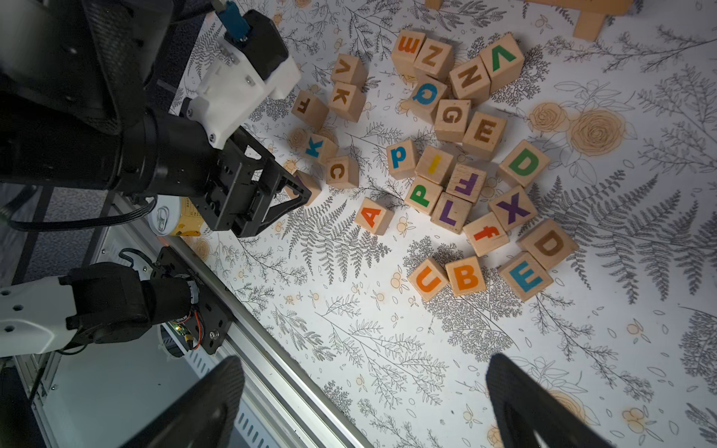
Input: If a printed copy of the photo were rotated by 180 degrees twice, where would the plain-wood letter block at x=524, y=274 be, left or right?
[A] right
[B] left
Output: A
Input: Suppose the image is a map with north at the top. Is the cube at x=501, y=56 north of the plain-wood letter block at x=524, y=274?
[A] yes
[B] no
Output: A
